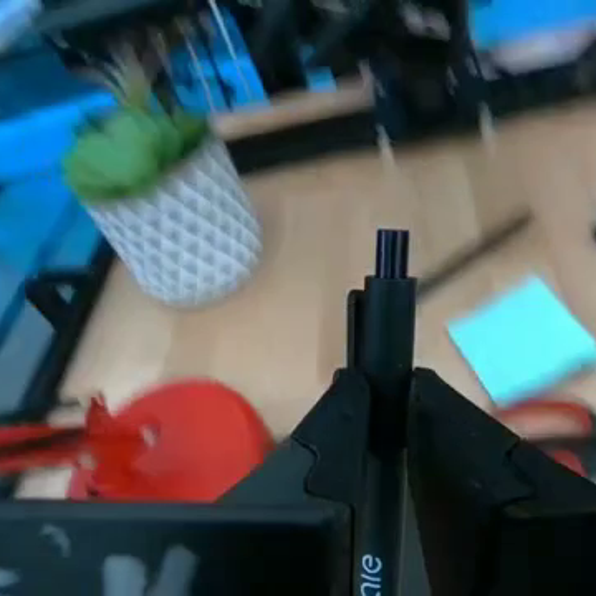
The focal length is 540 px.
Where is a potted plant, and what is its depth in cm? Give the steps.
Pixel: (153, 176)
Endpoints: (110, 114), (234, 289)
Apparent size = √((234 - 110)² + (289 - 114)²) = 214 px
Actual size ≈ 18.0 cm
Depth = focal length · actual size / apparent size = 540 · 18.0 / 214 = 45.4 cm
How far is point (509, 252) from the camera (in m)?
0.441
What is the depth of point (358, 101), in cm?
65.1
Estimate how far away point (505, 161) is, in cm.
52.4
